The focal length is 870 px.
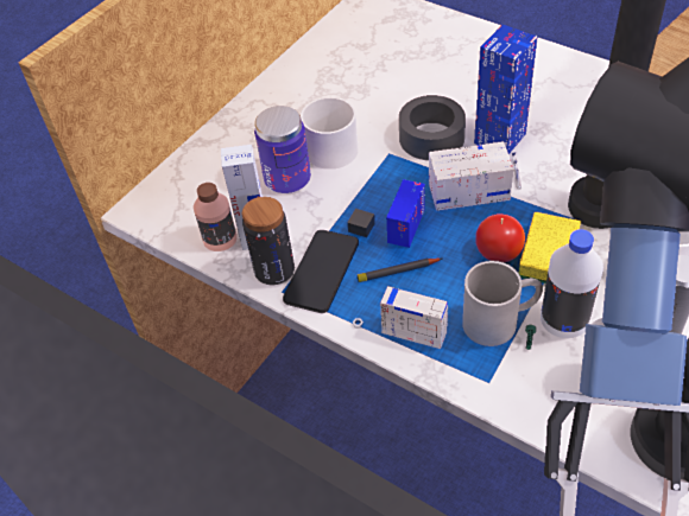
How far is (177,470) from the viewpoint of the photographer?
75.0 centimetres

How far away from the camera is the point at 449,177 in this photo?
1.316m

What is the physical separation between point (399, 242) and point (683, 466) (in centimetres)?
51.4

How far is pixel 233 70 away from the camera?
5.069 ft

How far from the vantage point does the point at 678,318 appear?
113.4 cm

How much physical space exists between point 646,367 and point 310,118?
2.982 feet

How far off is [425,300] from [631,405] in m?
0.521

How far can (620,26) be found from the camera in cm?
107.5

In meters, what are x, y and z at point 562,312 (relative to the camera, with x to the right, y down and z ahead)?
(0.293, 0.074, 1.158)

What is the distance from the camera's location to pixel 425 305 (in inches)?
45.75

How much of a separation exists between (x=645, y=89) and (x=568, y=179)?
2.527ft

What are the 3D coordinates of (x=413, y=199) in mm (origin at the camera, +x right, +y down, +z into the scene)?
(105, -88, 1306)

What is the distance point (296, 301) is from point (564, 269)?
1.277 feet

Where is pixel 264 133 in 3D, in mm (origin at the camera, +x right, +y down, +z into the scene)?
(-122, -190, 1322)

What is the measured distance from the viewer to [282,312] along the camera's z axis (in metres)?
1.263

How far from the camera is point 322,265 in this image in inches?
51.31

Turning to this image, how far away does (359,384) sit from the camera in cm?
206.3
